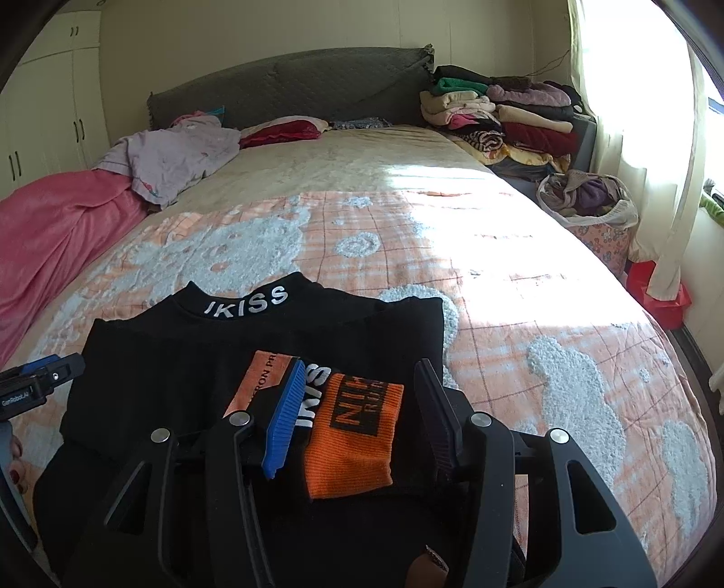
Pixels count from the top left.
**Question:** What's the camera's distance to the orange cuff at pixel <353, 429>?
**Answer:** Its depth is about 16.2 cm.

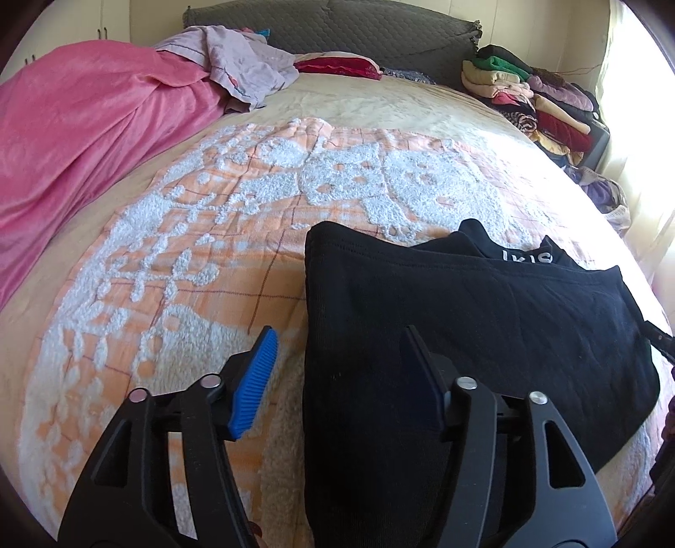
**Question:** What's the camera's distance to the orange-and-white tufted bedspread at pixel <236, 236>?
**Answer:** Its depth is about 21.5 cm.

